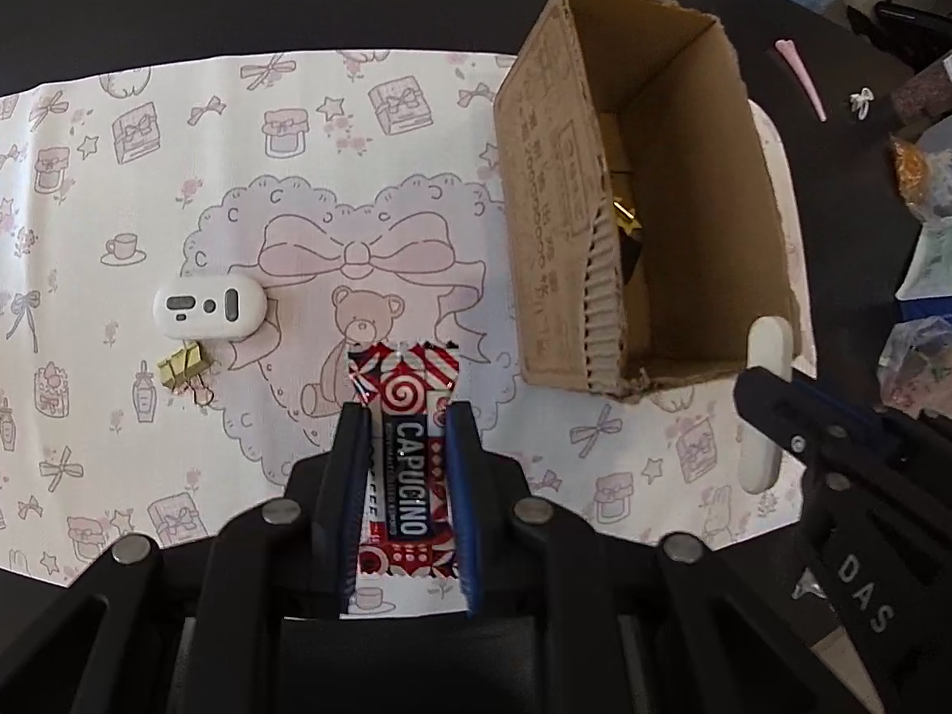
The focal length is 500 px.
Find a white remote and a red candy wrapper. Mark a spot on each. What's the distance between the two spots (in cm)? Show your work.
White remote: pixel (191, 306), depth ≈ 27.9 cm
Red candy wrapper: pixel (405, 386), depth ≈ 12.5 cm
Gap in the image plane ≈ 12.9 cm
Depth gap = 27.9 − 12.5 = 15.4 cm
Total distance = √(gap in the image plane² + depth gap²) = √(12.9² + 15.4²) = 20.1 cm
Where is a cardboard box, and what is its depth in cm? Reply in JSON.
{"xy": [624, 96], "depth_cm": 30.9}
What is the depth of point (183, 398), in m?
0.286
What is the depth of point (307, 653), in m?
0.268
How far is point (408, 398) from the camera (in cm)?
12.4
